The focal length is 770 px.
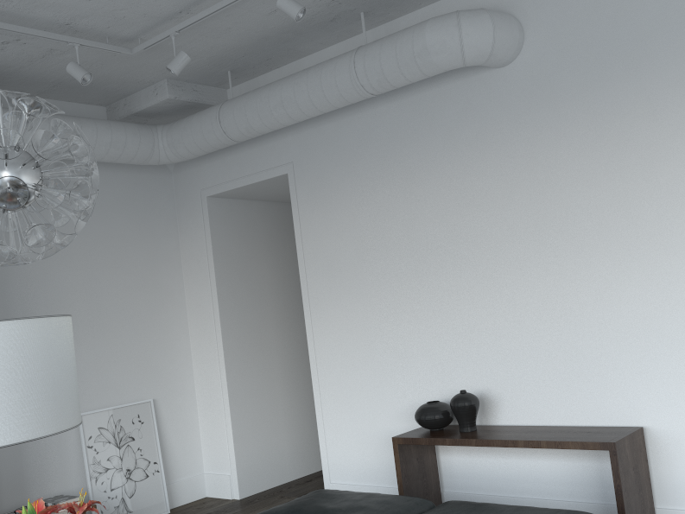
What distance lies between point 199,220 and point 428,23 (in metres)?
2.79

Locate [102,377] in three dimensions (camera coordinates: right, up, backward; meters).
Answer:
(-1.80, -0.90, -5.79)

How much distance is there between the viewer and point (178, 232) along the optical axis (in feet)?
21.3

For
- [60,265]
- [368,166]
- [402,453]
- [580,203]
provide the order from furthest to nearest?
[60,265] > [368,166] > [402,453] > [580,203]

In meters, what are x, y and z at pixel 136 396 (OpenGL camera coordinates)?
(-1.60, -1.09, -5.98)

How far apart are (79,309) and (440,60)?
325 centimetres

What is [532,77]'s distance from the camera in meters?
4.33

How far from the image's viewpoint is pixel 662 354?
3910 millimetres

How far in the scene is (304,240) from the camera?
18.2ft

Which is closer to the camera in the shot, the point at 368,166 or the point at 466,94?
the point at 466,94

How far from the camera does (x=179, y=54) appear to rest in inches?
178

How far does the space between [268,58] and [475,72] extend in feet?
5.24

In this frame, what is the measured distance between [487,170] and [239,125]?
5.97 feet

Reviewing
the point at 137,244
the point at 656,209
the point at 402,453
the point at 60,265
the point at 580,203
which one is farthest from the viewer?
the point at 137,244

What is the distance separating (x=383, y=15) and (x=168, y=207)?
2.59 m

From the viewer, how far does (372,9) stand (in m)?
4.76

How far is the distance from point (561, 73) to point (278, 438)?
12.6ft

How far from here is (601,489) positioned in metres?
4.14

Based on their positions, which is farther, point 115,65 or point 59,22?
point 115,65

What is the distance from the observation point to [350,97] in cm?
477

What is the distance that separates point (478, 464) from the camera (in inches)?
183

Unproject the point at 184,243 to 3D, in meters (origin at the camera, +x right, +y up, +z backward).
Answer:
(-1.33, 0.12, -6.45)

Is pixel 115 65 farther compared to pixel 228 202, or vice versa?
pixel 228 202
